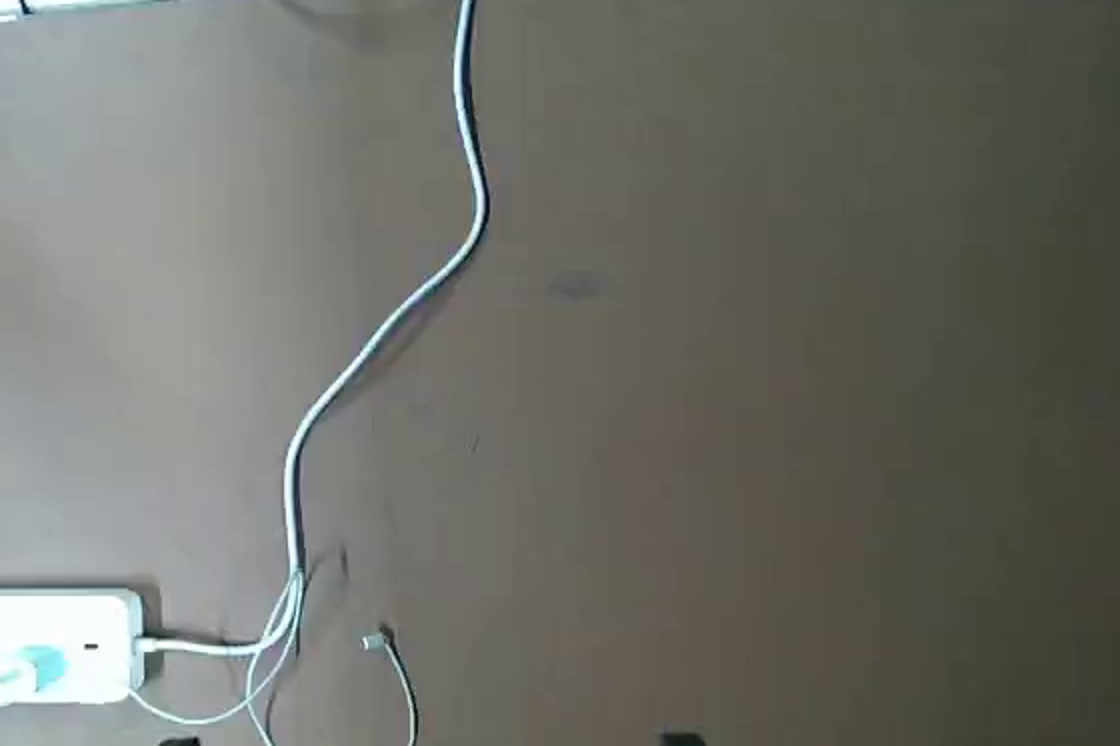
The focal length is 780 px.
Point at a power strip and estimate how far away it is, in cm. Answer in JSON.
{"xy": [7, 647], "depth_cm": 61.6}
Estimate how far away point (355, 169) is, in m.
0.623
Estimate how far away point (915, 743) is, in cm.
64.5
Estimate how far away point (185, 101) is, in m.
0.621
